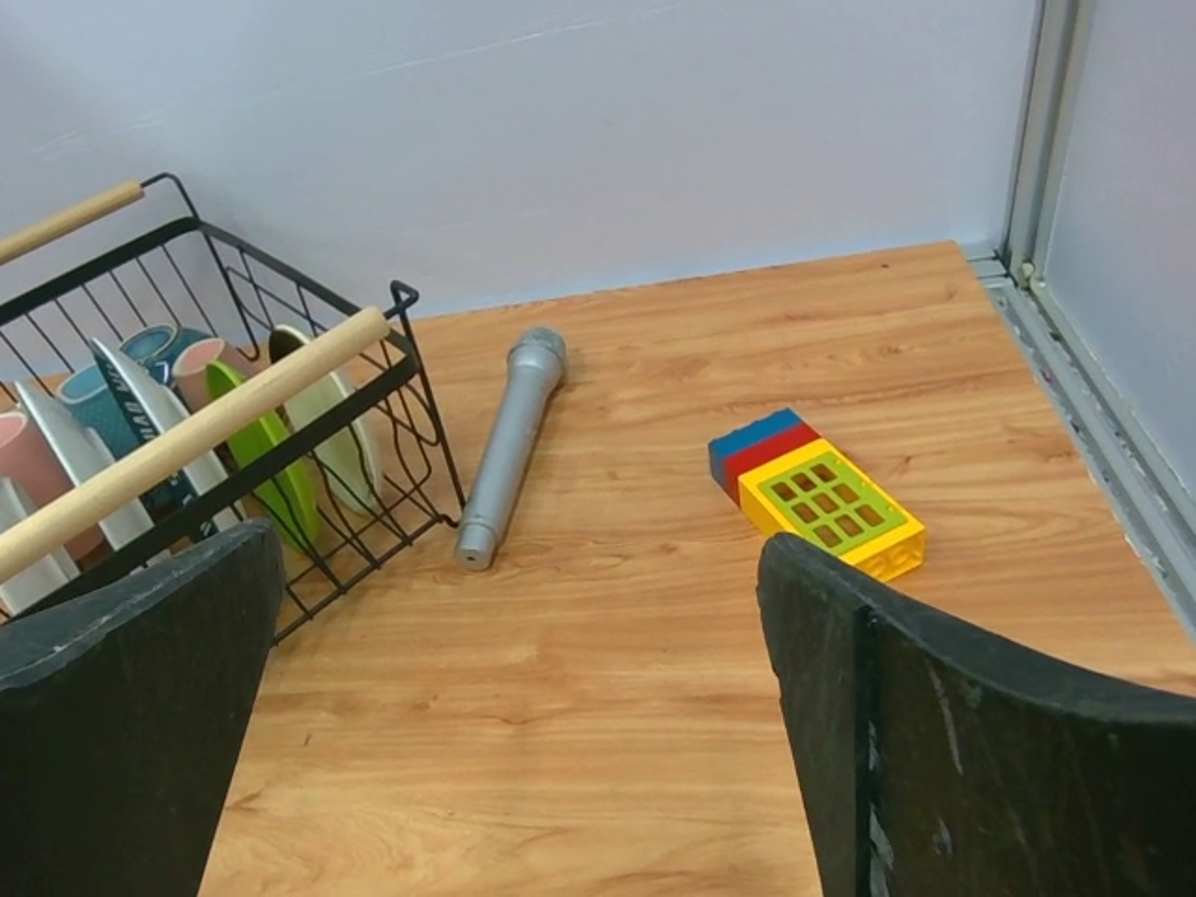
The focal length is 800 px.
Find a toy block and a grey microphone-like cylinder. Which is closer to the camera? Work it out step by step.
Toy block: pixel (806, 496), depth ≈ 48.6 cm
Grey microphone-like cylinder: pixel (537, 359), depth ≈ 64.9 cm
Compare the depths: 48.6 < 64.9
Closer to the camera: toy block
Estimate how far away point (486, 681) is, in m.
0.48
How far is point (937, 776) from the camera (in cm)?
7.9
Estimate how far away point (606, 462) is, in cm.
59.9
